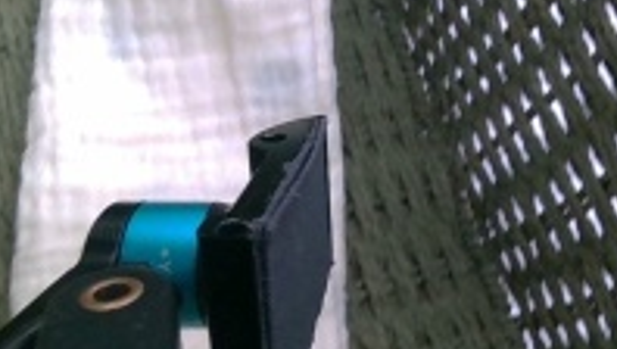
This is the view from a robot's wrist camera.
farther of the surface at (169, 14) and the surface at (397, 104): surface at (397, 104)
the surface at (599, 60) → the basket wall @ (543, 60) length (millimeters): 19
distance camera to the basket wall @ (543, 60) (millimeters): 171
Distance (the surface at (397, 104), the cloth @ (169, 60)) (millimeters): 79
